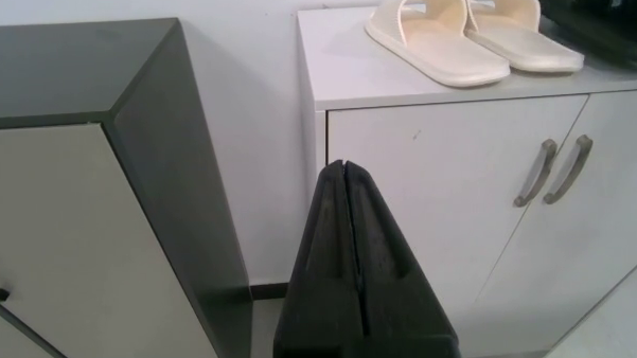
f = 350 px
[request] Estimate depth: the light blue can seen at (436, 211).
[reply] The camera can't see the light blue can from here.
[request] Order the sideboard seen at (73, 77) and the spot at pixel (48, 352) by distance to the camera: which is closest?
[reply] Pretty sure it's the sideboard seen at (73, 77).
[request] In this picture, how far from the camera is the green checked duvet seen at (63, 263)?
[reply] This photo doesn't show any green checked duvet.
